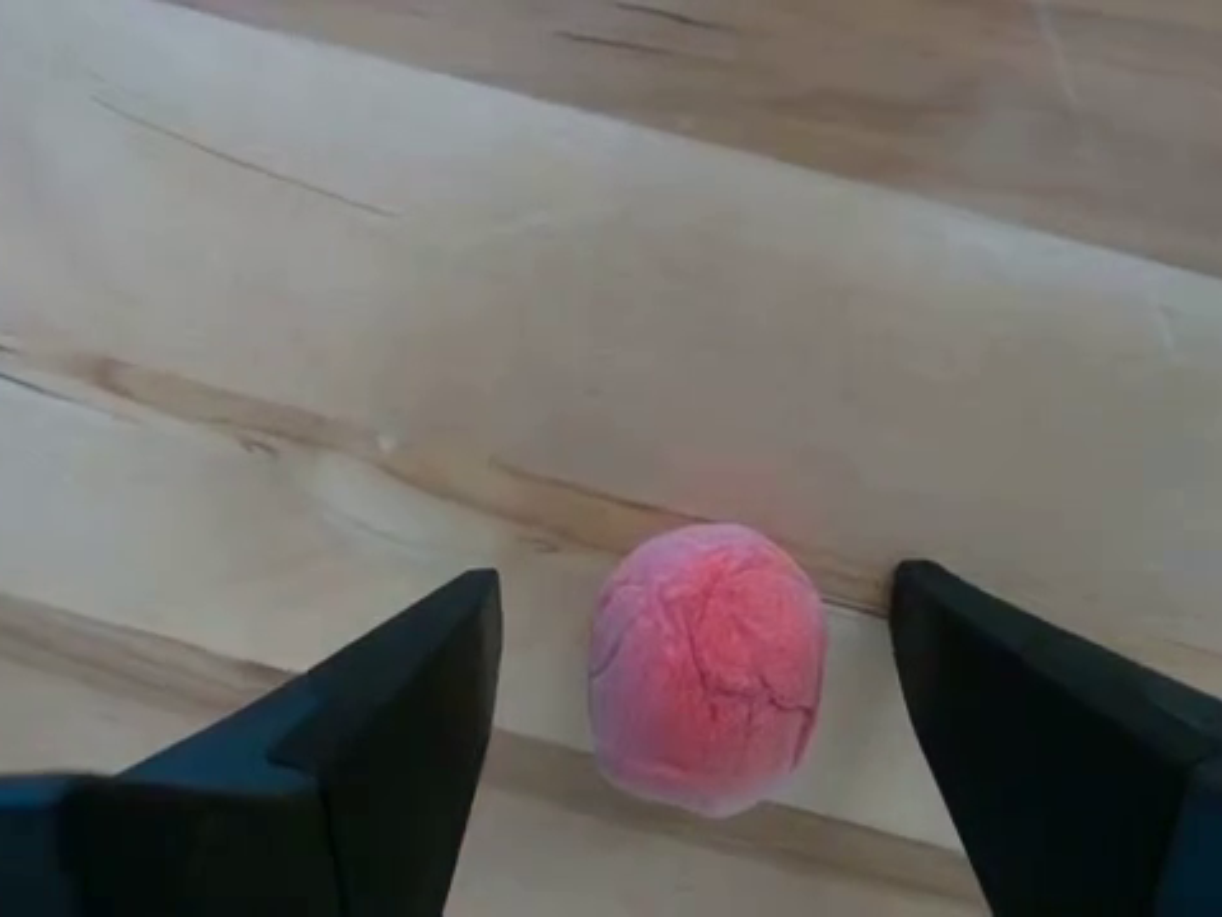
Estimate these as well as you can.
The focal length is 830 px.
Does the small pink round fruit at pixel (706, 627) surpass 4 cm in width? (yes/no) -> no
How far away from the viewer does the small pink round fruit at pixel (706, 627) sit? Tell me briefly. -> 8.9 cm or so.
